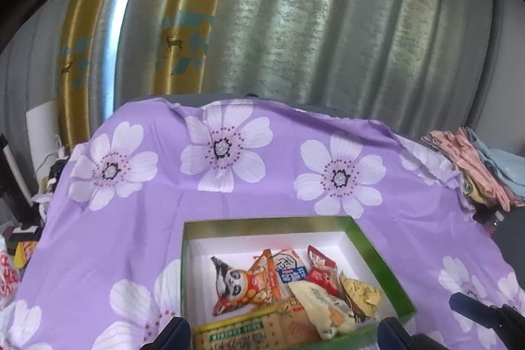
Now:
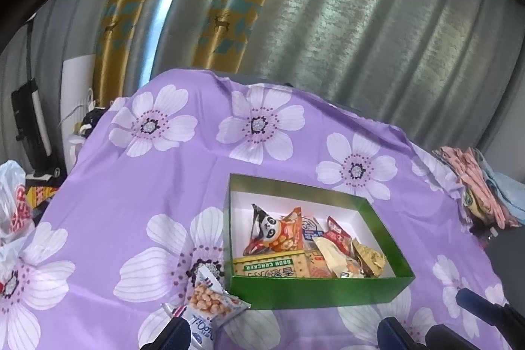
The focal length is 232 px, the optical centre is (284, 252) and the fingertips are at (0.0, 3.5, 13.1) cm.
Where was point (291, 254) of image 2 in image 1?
[261, 314]
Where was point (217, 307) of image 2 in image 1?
out of view
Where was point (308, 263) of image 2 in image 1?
[282, 322]
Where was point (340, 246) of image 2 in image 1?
[324, 285]
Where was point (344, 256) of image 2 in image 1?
[327, 300]
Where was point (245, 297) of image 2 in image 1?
out of view
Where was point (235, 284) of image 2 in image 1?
out of view
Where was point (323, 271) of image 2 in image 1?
[303, 325]
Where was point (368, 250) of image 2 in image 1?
[359, 285]
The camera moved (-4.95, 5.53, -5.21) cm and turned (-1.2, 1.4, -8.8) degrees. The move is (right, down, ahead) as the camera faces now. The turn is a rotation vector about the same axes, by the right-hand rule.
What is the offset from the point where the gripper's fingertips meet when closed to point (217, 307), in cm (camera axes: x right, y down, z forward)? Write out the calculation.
Same point in image 1: out of view, so can't triangulate
Estimated depth ≈ 21.6 cm
Right of the camera ≈ -6.6 cm
Down from the camera ≈ 5.4 cm
From the fingertips = (right, down, depth) − fingertips = (-6.6, 5.4, 21.6) − (0.0, 3.5, 13.1) = (-6.6, 1.9, 8.5) cm
If I closed now, would that point be between the fingertips? no
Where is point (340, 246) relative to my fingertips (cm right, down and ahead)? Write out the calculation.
Same point in image 1: (324, 285)
Lens distortion: small
With the camera's turn undone = (324, 285) rotated by (1.2, -1.4, 8.8) degrees = (313, 285)
Parallax in y = 285 − 246 = 39 px
Pixels from centre = 285 − 252 = 33 px
Depth = (focal length × move down − pixels from centre × move ahead) ÷ parallax = (232 × 5.53 − 33 × (-5.21)) ÷ 39 = (1282.96 − (-171.93)) ÷ 39 = 1454.89 ÷ 39 = 37.3 cm
Right of the camera = (x − centre x) × depth ÷ focal length = (340 − 284) × 37.3 ÷ 232 = 9.0 cm
Down from the camera = (y − centre y) × depth ÷ focal length = (246 − 252) × 37.3 ÷ 232 = -1.0 cm
From the fingertips = (right, down, depth) − fingertips = (9.0, -1.0, 37.3) − (0.0, 3.5, 13.1) = (9.0, -4.5, 24.2) cm
If I closed now, would that point be between the fingertips? no
